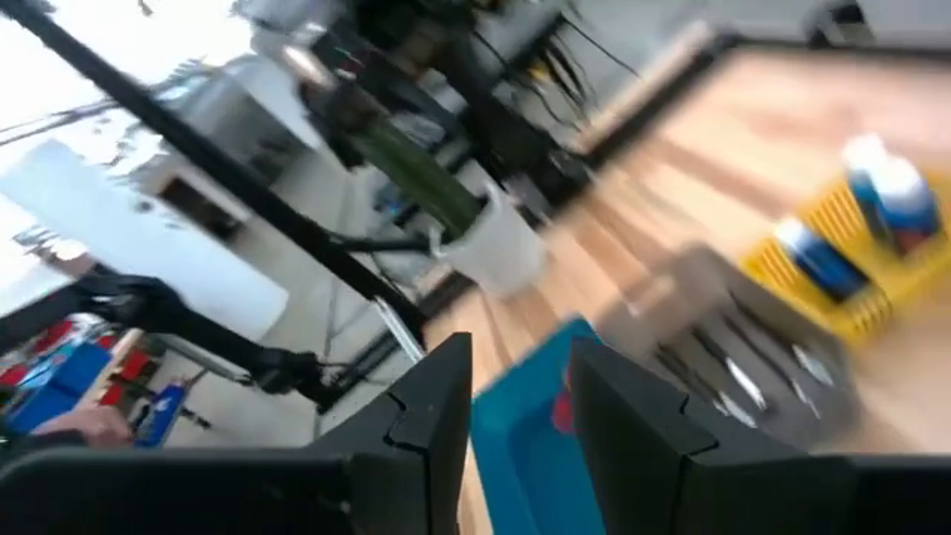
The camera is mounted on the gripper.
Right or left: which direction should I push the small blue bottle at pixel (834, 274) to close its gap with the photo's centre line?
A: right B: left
B

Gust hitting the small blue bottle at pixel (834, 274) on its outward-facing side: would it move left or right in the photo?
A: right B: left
B

